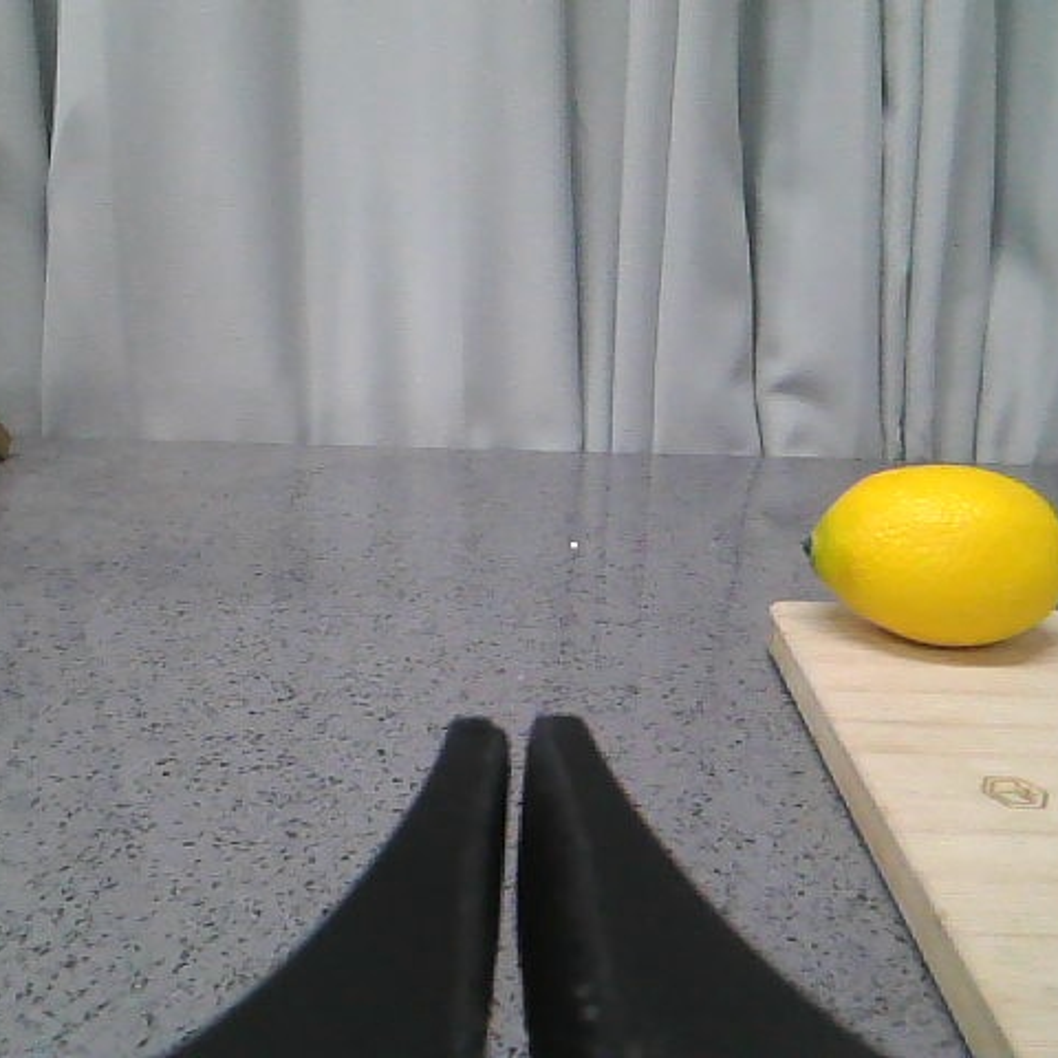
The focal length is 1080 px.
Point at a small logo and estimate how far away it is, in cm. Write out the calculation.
Location: (1010, 792)
Opposite edges: (984, 792), (1045, 792)
Span in the image = 1045 − 984 = 61 px
Physical span ≈ 1.7 cm
Depth = focal length × physical span ÷ span in the image = 1080 × 1.7 ÷ 61 = 30.1 cm
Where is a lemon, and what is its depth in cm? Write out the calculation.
Location: (955, 556)
Opposite edges: (943, 466), (943, 644)
Span in the image = 644 − 466 = 178 px
Physical span ≈ 6.3 cm
Depth = focal length × physical span ÷ span in the image = 1080 × 6.3 ÷ 178 = 38.2 cm
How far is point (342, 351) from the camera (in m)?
0.739
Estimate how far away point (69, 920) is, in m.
0.270
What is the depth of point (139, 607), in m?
0.462
